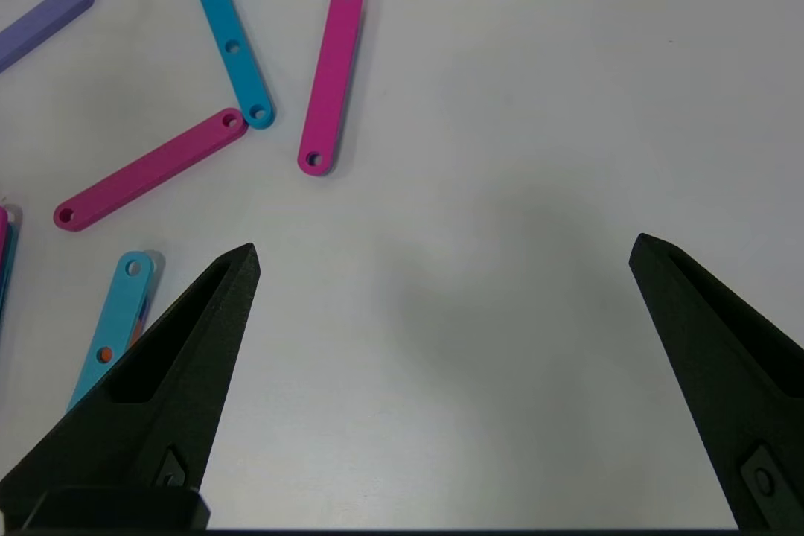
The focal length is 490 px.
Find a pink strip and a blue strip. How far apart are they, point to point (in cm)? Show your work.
Pink strip: pixel (81, 211), depth ≈ 28.6 cm
Blue strip: pixel (250, 90), depth ≈ 29.8 cm
Difference across the image ≈ 12.3 cm
Depth difference = 29.8 − 28.6 = 1.2 cm
Straight-line distance = √(difference across the image² + depth difference²) = √(12.3² + 1.2²) = 12.4 cm
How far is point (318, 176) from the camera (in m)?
0.29
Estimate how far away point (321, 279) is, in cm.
27.9
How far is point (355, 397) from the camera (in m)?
0.26
